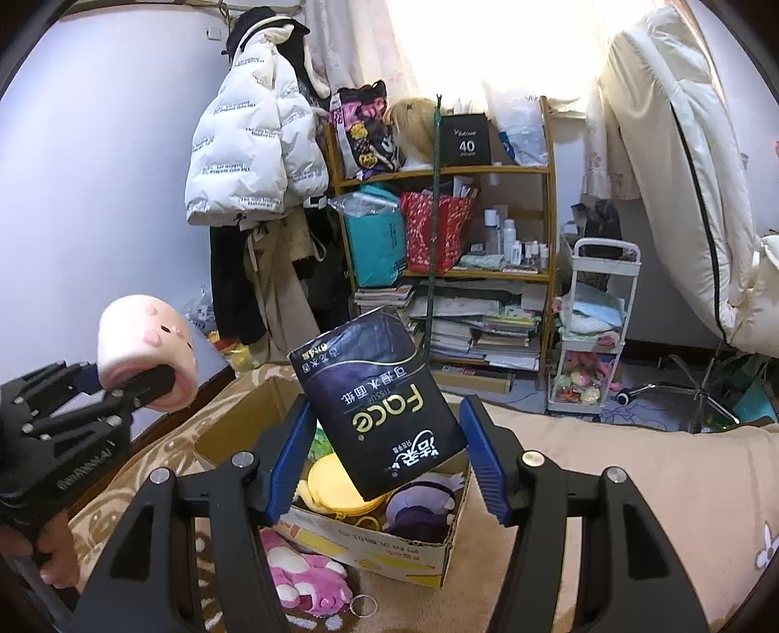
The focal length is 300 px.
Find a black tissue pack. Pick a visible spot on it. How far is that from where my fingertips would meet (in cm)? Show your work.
Where the fingertips would meet: pixel (390, 406), depth ≈ 12.9 cm
Black tissue pack: pixel (380, 409), depth ≈ 10.3 cm
Forward = object depth − fingertip depth = 10.3 − 12.9 = -2.6 cm
Right of the fingertips ≈ -0.4 cm
Down from the fingertips ≈ -0.6 cm
Straight-line distance = √(forward² + right² + down²) = √((-2.6)² + (-0.4)² + (-0.6)²) = 2.7 cm
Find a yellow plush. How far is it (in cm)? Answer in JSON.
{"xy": [336, 482], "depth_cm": 26.1}
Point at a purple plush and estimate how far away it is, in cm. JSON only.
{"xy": [424, 502], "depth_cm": 21.7}
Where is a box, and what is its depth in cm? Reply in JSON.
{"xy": [244, 419], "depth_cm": 29.1}
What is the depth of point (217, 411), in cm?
46.3
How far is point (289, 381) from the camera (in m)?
0.326
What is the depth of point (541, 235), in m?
0.945
